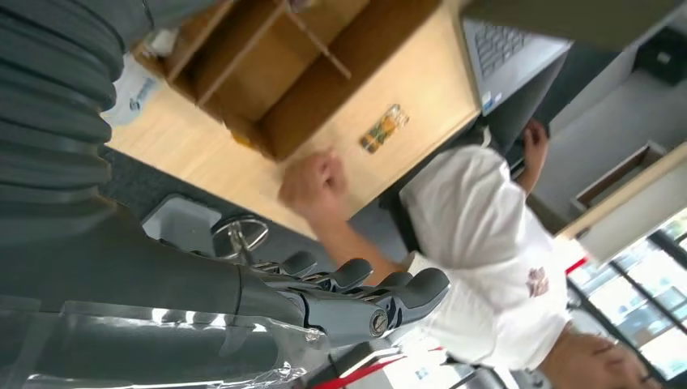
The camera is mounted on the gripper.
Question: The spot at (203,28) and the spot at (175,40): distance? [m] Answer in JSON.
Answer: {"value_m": 0.038}

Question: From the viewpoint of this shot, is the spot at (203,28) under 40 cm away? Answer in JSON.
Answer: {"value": true}

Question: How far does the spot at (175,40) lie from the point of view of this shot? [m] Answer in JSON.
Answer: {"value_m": 0.293}

